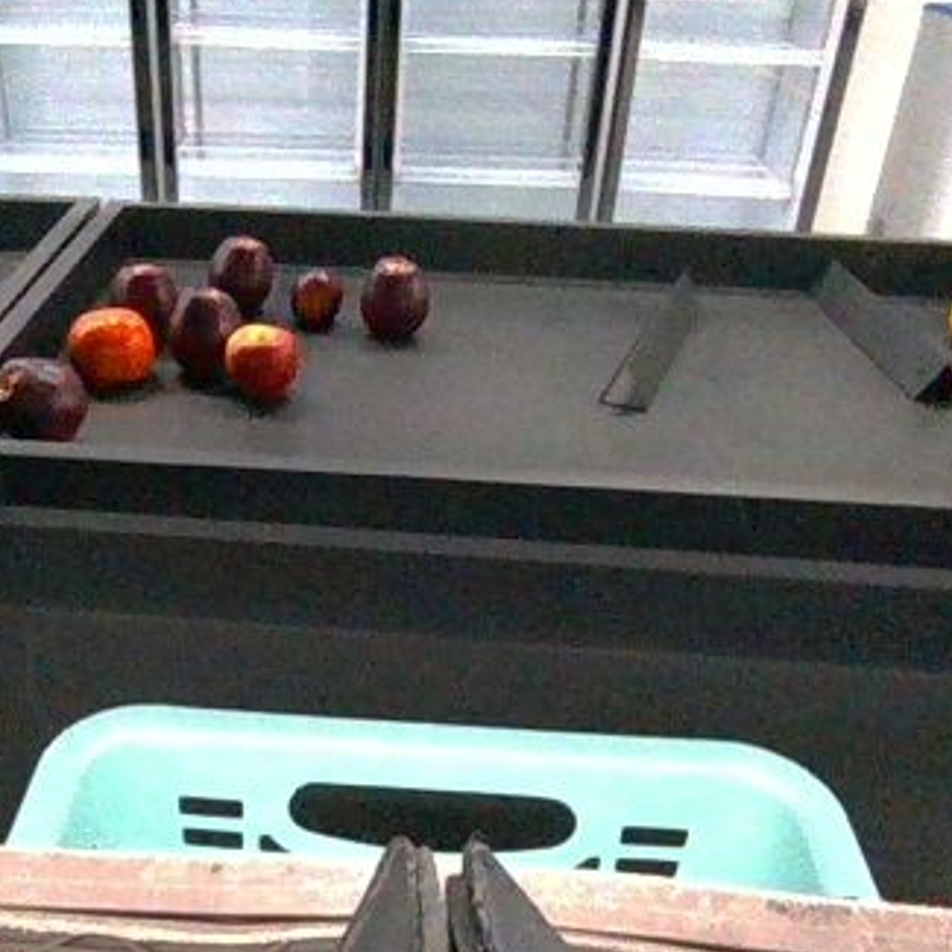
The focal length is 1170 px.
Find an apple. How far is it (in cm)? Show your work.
Position in the image: (262, 352)
Opposite edges: (263, 323), (263, 402)
Size in the image = 402 - 323 = 79 px
Actual size: about 7.6 cm
Depth = focal length * actual size / size in the image = 1170 * 7.6 / 79 = 112.6 cm
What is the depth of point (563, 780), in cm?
42.4
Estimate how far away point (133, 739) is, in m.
0.428
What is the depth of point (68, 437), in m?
1.070
